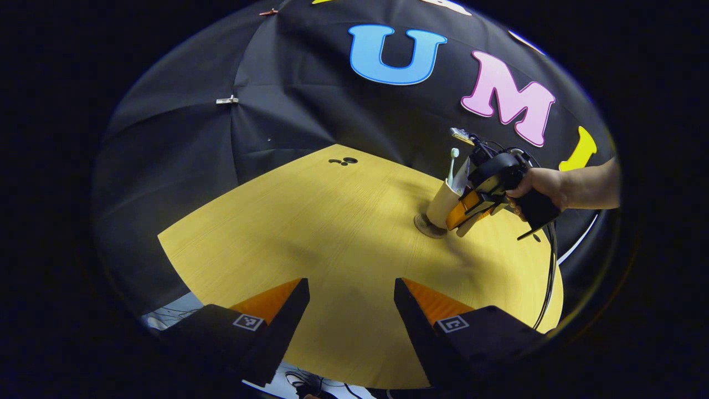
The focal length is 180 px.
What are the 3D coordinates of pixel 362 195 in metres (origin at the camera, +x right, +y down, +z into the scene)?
(0.021, -0.024, 0.439)

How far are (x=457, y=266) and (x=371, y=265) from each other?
0.184m

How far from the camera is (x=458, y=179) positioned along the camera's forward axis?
30.5cm

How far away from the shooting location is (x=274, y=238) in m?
0.275

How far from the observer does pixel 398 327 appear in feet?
0.603

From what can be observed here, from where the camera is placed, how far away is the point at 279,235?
284 mm

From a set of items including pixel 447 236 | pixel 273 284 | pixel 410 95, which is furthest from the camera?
pixel 410 95

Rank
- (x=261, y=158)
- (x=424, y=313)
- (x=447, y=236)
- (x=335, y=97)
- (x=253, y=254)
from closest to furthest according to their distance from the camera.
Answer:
1. (x=424, y=313)
2. (x=253, y=254)
3. (x=447, y=236)
4. (x=335, y=97)
5. (x=261, y=158)

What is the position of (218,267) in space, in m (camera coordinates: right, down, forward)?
(-0.209, 0.110, 0.198)

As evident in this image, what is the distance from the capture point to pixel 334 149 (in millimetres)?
676

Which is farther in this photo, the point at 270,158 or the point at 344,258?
the point at 270,158

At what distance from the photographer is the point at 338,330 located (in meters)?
0.171

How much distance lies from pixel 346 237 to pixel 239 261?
19.1 centimetres

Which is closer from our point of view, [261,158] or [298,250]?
[298,250]

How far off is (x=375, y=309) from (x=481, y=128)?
637 millimetres

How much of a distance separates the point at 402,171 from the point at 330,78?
0.490 metres

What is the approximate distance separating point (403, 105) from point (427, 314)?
24.67 inches

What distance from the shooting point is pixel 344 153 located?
0.657 metres

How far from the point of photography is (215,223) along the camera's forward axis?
26.4 cm

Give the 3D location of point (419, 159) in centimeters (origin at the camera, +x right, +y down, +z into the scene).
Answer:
(24.8, -19.1, 62.2)

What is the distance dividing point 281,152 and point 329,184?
0.376 m

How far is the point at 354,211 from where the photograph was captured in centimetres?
38.0

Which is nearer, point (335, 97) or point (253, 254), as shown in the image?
point (253, 254)
